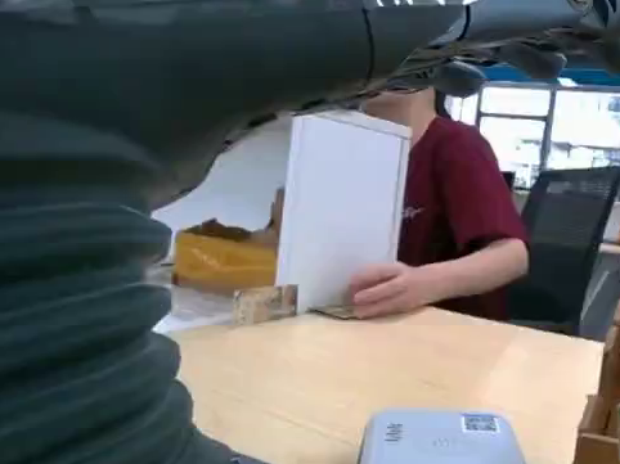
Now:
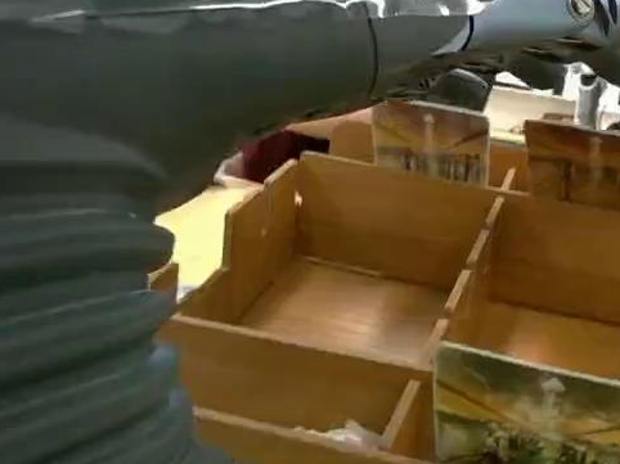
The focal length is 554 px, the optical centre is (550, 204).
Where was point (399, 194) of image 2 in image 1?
out of view
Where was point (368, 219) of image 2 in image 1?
out of view
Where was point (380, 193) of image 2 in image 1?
out of view
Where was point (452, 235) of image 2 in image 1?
out of view
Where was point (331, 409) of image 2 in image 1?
out of view
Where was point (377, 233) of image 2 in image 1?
out of view
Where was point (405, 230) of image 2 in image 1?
out of view
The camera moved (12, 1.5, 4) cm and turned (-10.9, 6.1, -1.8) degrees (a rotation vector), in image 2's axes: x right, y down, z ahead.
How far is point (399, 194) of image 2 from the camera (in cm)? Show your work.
Match in image 1: out of view, so can't triangulate
Estimated depth: about 24.5 cm
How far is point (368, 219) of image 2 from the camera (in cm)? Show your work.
Match in image 1: out of view, so can't triangulate
Estimated depth: about 25.0 cm
